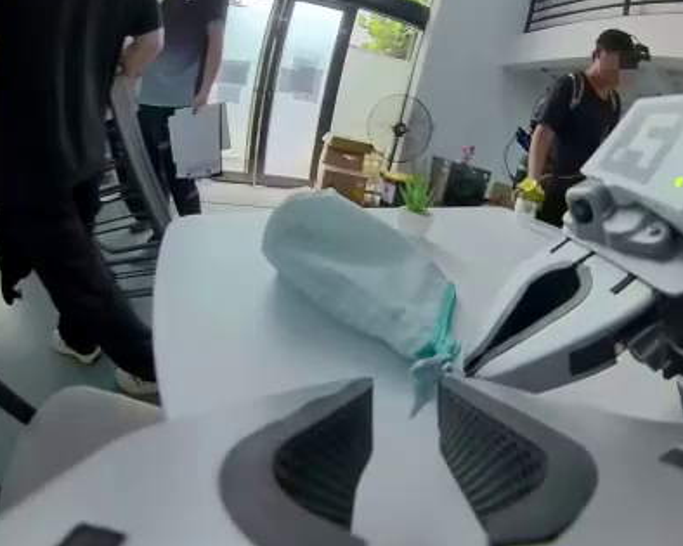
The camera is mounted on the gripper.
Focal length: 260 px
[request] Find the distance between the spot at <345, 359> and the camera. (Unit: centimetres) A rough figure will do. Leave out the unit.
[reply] 18
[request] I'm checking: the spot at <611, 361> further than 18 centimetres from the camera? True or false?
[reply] false
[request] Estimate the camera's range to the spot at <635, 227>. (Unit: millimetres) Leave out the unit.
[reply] 71
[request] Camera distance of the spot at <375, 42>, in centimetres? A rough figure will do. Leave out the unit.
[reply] 254
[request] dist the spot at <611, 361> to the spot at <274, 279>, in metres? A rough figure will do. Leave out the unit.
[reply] 0.26
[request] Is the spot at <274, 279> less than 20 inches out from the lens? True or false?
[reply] true
